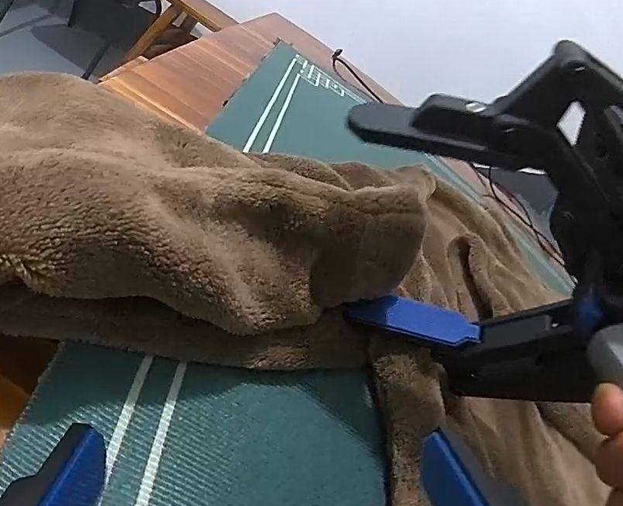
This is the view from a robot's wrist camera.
**What's the distance to point (554,320) from the camera position? Measure in inches.**
The depth is 6.3 inches.

**What's the depth to point (140,34)? Measure in inches.**
Roughly 74.1 inches from the viewpoint.

**Is the separation between point (193,202) and the camera under 3 inches?**
no

**How far into the scene is point (600,31), counting from the camera? Measure in inches.**
I'd say 63.3 inches.

